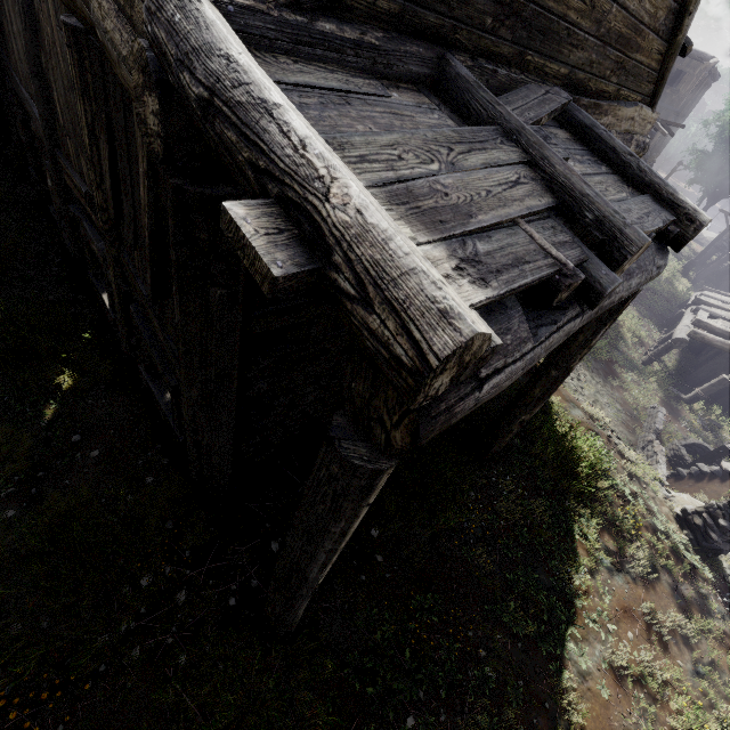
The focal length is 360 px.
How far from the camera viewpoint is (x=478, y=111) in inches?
117

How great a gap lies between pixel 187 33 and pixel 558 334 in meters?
2.69

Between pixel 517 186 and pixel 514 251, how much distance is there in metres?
0.71

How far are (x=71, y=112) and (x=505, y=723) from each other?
9.15 meters

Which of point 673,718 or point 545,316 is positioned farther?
point 673,718

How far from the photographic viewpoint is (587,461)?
744 centimetres

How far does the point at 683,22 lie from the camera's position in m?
4.95

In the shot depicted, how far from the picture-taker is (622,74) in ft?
17.2

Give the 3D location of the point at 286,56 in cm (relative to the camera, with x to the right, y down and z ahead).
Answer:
(-48, -191, 226)

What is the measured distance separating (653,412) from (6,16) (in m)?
20.0

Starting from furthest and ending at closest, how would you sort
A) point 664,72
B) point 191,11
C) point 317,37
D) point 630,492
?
point 630,492
point 664,72
point 317,37
point 191,11

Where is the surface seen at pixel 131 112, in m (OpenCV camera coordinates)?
(-1.88, -2.04, 2.94)

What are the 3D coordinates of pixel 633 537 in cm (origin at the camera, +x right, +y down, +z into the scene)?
(505, 325, 686)

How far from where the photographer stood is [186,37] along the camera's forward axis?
1.77 meters

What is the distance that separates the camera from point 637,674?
210 inches

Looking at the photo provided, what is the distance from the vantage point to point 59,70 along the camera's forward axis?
4.17 metres

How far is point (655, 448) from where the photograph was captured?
11711mm

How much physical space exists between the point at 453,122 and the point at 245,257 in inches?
93.8

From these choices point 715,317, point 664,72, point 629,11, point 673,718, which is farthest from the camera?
point 715,317

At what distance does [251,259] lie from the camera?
1.47 meters

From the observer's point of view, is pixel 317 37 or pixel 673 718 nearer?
pixel 317 37

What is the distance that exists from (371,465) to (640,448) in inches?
561

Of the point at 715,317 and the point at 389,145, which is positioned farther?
the point at 715,317
